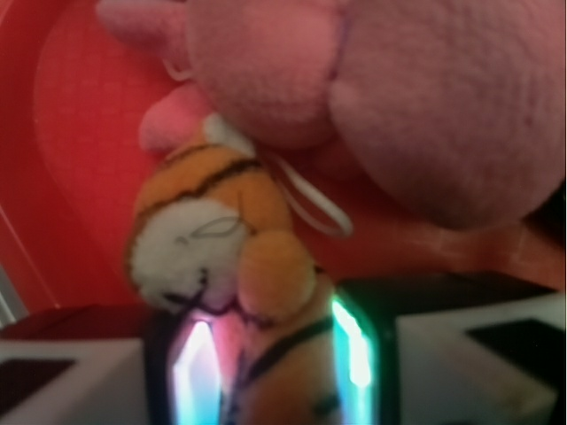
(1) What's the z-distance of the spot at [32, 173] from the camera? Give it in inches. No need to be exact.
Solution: 3 inches
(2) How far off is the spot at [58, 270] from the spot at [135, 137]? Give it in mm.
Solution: 38 millimetres
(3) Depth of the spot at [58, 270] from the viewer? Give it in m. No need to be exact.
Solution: 0.07 metres
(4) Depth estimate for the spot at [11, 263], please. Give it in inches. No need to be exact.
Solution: 3 inches
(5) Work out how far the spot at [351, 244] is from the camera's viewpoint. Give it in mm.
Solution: 65 millimetres
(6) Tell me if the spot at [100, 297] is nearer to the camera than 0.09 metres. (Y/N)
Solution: Y
